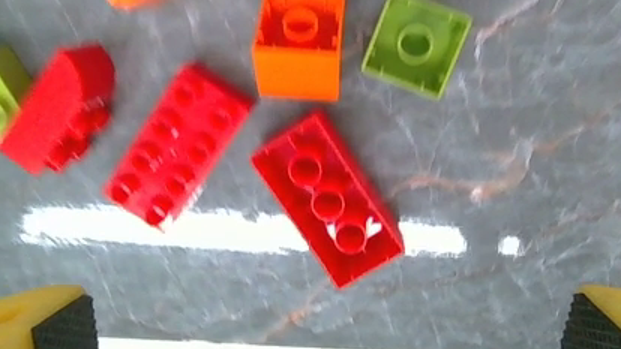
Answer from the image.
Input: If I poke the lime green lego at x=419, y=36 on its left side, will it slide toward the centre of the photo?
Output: No
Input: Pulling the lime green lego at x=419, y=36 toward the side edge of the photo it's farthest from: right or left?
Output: Left
